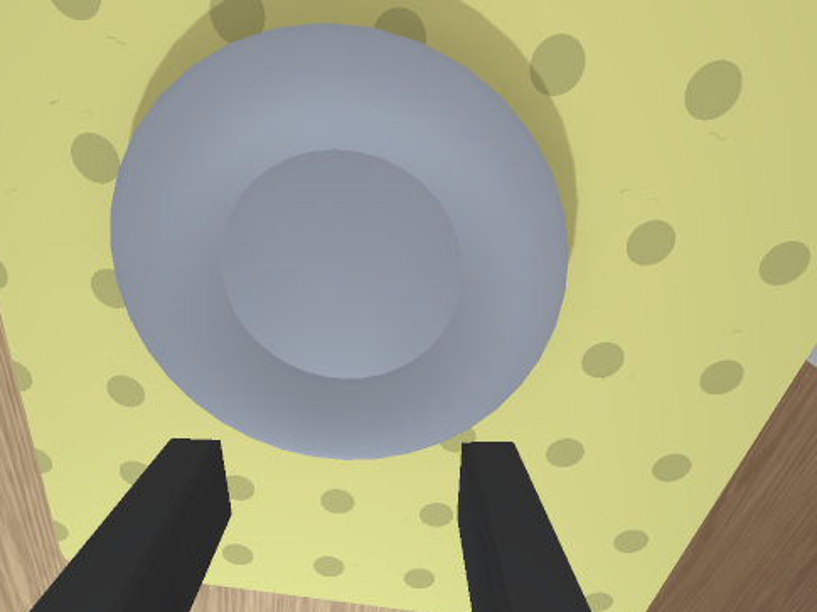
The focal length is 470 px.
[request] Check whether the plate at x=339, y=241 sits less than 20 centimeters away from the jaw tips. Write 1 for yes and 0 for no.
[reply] 1
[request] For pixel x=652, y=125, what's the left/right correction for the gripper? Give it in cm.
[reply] Just about 10.4 centimeters to the right.
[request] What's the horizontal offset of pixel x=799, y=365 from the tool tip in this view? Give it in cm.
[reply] 19.4 centimeters to the right to line up with pixel x=799, y=365.
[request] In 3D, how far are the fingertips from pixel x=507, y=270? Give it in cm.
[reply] Close to 12.6 centimeters.
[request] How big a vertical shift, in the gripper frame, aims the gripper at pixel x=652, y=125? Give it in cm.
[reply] 6.4 centimeters up.
